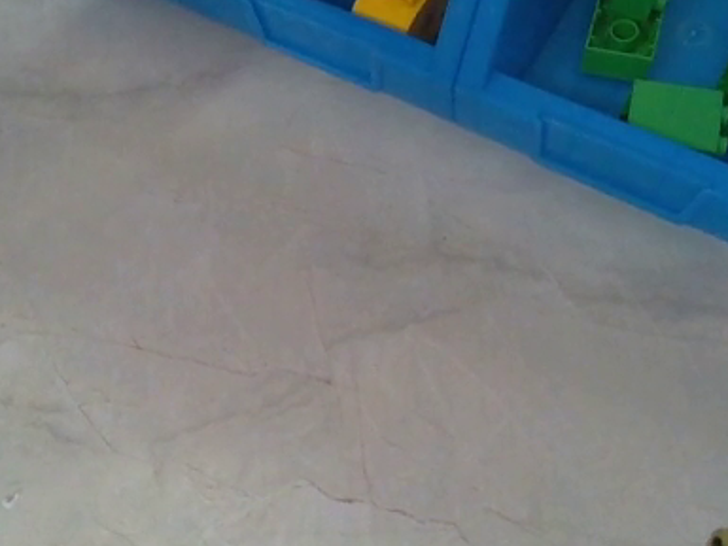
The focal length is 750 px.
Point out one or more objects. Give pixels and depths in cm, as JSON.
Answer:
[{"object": "bin", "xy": [343, 36], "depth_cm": 34.6}]

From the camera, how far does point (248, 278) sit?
36.5 centimetres

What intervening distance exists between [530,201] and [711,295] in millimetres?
91

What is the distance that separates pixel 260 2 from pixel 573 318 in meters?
0.210

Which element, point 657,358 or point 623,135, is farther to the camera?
point 657,358

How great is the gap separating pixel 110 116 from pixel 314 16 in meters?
0.137

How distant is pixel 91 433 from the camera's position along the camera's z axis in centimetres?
34.4

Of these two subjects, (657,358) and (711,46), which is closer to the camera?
(657,358)

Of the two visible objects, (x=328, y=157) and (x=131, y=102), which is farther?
(x=131, y=102)

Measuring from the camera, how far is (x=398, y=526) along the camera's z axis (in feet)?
1.039

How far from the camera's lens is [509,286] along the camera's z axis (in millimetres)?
351

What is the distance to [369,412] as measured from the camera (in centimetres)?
33.6

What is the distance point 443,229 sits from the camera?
1.198ft

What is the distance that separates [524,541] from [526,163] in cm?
17.8

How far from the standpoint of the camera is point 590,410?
1.073 feet

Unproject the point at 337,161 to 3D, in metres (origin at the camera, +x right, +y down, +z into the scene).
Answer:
(-0.014, -0.057, 0.385)

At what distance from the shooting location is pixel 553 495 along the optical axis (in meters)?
0.316

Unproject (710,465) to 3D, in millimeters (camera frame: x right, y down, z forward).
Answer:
(143, 80, 315)
